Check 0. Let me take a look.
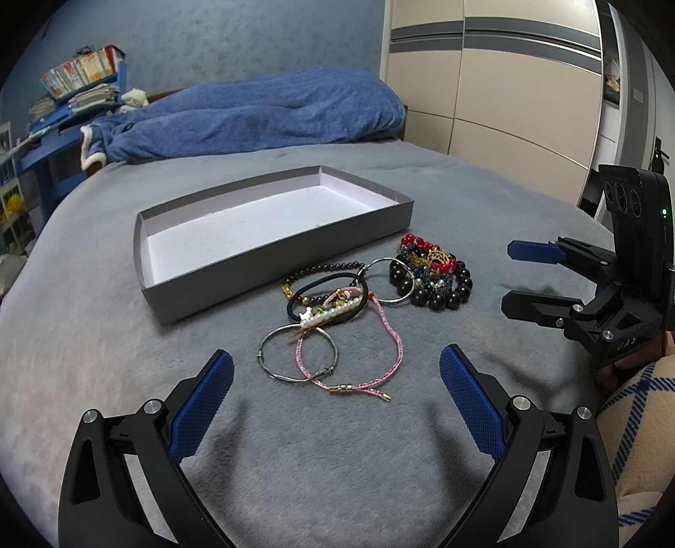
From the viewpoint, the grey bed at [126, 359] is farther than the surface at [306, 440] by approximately 2.2 cm.
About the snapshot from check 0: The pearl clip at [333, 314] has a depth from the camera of 17.9 cm.
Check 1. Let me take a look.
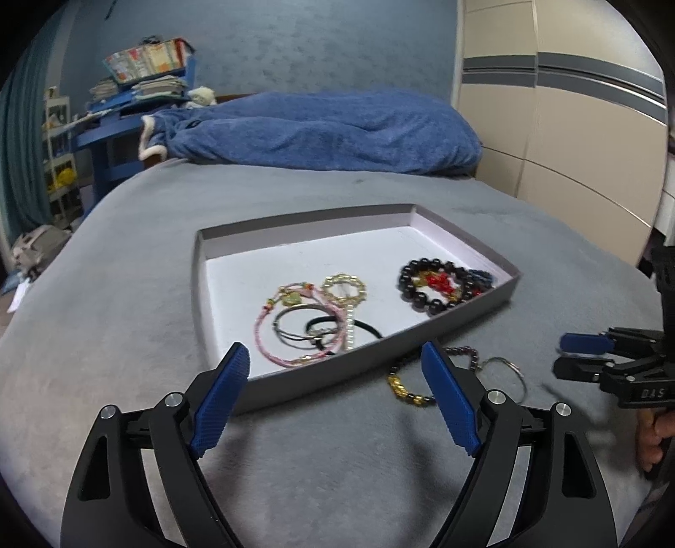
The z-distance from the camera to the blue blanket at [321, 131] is 85.5 cm.
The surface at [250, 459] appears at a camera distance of 10.5 cm.
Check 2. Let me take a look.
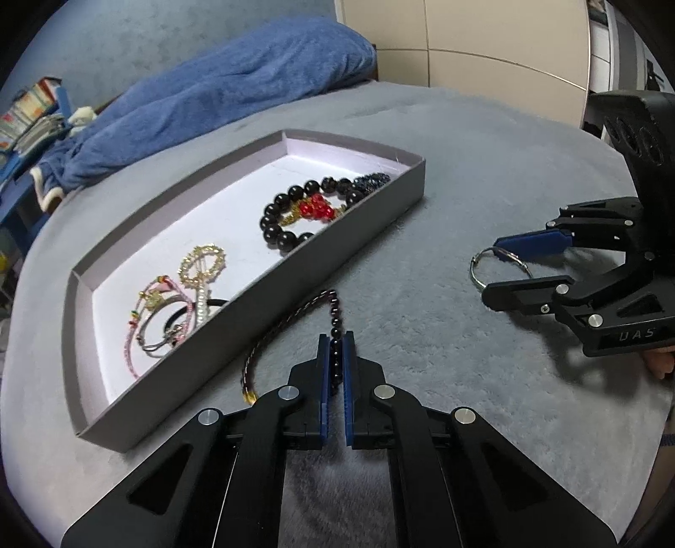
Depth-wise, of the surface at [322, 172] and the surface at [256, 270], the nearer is the surface at [256, 270].
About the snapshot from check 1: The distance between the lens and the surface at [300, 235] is 30.0 cm.
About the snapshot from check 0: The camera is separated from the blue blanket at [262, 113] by 84.2 cm.
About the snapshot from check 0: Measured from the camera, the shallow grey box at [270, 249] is 19.1 cm away.
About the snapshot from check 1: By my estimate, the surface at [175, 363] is 14.7 cm from the camera.
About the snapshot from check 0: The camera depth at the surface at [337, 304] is 18.8 cm.
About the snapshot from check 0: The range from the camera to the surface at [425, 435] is 11.4 cm.
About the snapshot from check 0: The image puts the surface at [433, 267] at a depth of 23.4 cm.
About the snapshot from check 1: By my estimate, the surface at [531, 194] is 116.2 cm from the camera.
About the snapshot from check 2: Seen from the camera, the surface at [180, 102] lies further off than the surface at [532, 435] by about 52.2 cm.
